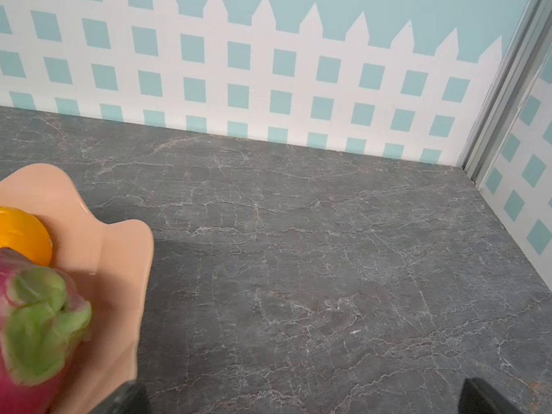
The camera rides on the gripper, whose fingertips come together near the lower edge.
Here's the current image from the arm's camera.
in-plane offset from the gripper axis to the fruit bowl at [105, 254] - left: 12 cm / down: 3 cm
